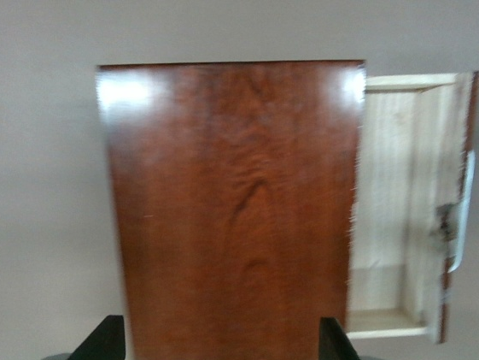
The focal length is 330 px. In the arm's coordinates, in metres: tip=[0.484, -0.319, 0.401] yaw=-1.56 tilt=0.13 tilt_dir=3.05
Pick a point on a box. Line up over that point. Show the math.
Box: at (236, 215)
Spot straight below the gripper: (235, 227)
Offset right in the image: about 0.001 m
Offset up in the image: about 0.013 m
Image right, in the arm's axes = (cos(yaw), sin(yaw)) = (cos(-1.56), sin(-1.56)) = (0.011, -1.000)
Image up, in the arm's axes = (-sin(yaw), cos(yaw)) = (1.000, 0.011)
Move = offset right * image right + offset up * image up = 0.001 * (0.011, -1.000) + 0.013 * (1.000, 0.011) = (0.013, -0.001) m
Goal = tip + move = (0.484, -0.319) + (0.013, -0.001) = (0.497, -0.320) m
Length of the move = sqrt(0.013^2 + (-0.001)^2) = 0.013 m
Lined up before moving (within 0.02 m)? 0.013 < 0.02, so yes
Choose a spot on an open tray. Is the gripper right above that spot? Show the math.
Open tray: at (394, 197)
Spot straight below the gripper: (235, 227)
Offset right in the image: about 0.206 m
Offset up in the image: about 0.013 m
Image right, in the arm's axes = (cos(yaw), sin(yaw)) = (cos(-1.56), sin(-1.56)) = (0.011, -1.000)
Image up, in the arm's axes = (-sin(yaw), cos(yaw)) = (1.000, 0.011)
Move = offset right * image right + offset up * image up = 0.206 * (0.011, -1.000) + 0.013 * (1.000, 0.011) = (0.015, -0.206) m
Goal = tip + move = (0.484, -0.319) + (0.015, -0.206) = (0.499, -0.525) m
Length of the move = sqrt(0.015^2 + (-0.206)^2) = 0.207 m
Lined up (within 0.02 m)? 0.207 >= 0.02, so no
